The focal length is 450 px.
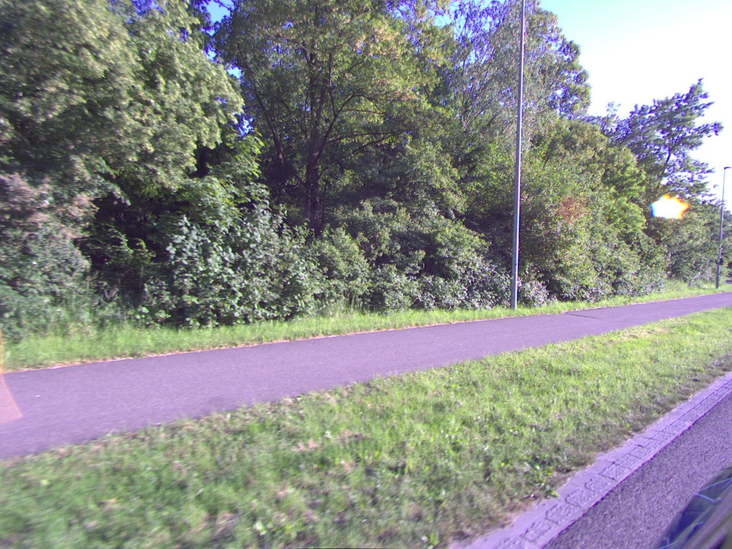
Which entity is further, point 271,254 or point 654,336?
point 654,336

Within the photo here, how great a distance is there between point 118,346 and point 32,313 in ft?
4.51

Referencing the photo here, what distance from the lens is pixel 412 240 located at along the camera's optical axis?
13044 mm

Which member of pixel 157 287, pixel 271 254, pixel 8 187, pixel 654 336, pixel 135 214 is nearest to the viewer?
pixel 8 187

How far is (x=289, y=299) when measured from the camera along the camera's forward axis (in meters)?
10.1

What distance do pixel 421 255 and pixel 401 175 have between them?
4.62m

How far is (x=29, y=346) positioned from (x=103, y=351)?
3.35 feet

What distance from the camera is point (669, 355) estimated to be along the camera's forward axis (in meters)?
8.53

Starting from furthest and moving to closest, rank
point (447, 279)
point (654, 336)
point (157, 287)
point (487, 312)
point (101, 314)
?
point (447, 279)
point (487, 312)
point (654, 336)
point (157, 287)
point (101, 314)

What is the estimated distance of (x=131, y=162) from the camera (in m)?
8.06

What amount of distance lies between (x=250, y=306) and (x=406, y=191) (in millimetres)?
7400

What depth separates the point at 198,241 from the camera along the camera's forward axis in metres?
9.08

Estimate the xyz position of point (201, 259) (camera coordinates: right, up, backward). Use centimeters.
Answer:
(-308, 27, -832)

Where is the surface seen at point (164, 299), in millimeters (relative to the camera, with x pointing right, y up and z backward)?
(-3652, -438, -8066)

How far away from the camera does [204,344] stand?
7.32 m

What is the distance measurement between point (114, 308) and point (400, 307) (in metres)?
7.01

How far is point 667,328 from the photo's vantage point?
1278cm

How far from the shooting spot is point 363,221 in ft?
44.1

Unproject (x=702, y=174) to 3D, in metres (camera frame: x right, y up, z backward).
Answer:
(29.26, 8.38, -40.87)

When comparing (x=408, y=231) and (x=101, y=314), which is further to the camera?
(x=408, y=231)

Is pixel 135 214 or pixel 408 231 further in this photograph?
pixel 135 214

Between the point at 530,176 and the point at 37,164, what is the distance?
15603 millimetres

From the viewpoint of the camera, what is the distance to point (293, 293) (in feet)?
32.7
